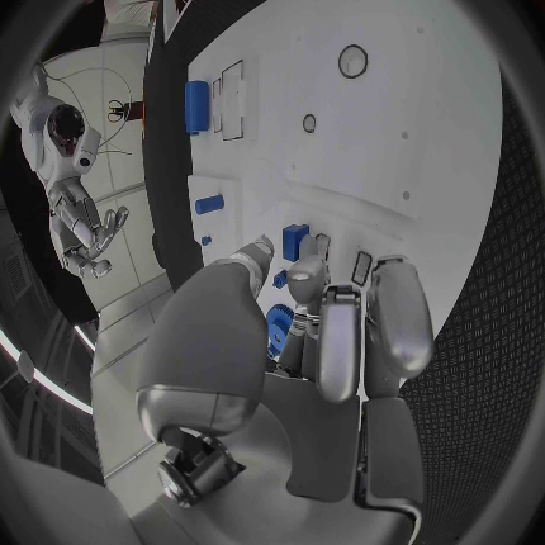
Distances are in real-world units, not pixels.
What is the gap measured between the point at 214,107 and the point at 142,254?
1878 mm

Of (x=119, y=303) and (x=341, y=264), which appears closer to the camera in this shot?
(x=341, y=264)

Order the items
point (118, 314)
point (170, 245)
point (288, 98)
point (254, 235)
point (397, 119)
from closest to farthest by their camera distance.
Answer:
point (397, 119) < point (288, 98) < point (254, 235) < point (170, 245) < point (118, 314)

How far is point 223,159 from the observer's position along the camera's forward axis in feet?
0.68

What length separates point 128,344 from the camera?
1.60 m

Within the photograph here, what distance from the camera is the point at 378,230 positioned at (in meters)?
0.11

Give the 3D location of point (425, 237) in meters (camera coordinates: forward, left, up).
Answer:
(0.088, -0.100, 0.019)

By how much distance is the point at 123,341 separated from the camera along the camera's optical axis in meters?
1.62

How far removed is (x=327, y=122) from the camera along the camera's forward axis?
0.10 metres

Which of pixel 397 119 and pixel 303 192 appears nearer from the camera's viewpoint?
pixel 397 119

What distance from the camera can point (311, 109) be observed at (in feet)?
0.36

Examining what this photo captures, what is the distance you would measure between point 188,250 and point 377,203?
459 millimetres

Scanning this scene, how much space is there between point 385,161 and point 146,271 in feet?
7.24

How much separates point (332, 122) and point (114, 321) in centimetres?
305.2

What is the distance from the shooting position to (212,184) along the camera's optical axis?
22.4 cm

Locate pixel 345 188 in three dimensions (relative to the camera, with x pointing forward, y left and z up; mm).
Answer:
(114, -52, 49)

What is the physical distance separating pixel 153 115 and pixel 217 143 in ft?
1.65

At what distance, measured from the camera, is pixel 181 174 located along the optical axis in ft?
1.14

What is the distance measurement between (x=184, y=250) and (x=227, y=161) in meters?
0.34

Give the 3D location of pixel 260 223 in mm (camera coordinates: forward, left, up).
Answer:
(195, 14, 45)

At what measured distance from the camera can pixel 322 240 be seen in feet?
0.46

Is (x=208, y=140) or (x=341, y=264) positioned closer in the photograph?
(x=341, y=264)

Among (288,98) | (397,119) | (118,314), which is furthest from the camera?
(118,314)
